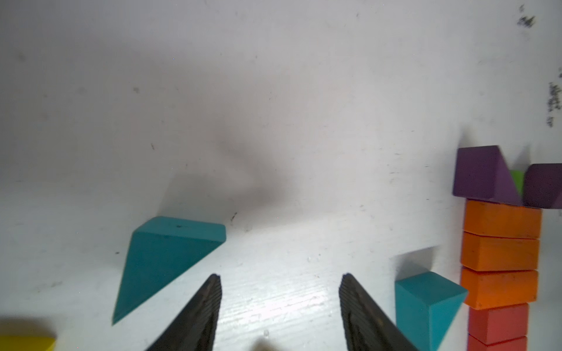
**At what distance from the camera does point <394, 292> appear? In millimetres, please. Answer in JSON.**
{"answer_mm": 165}

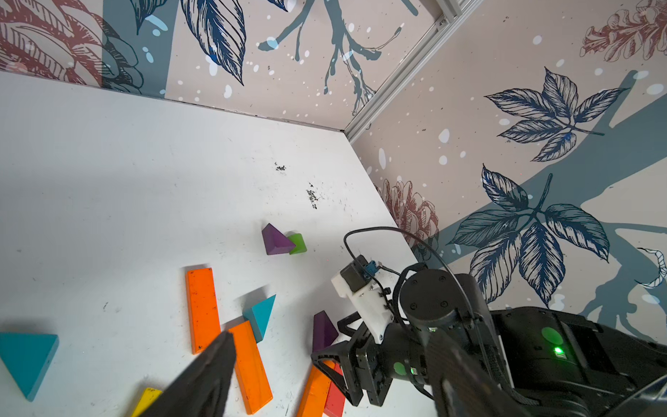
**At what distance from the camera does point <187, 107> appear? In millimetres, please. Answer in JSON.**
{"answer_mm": 451}

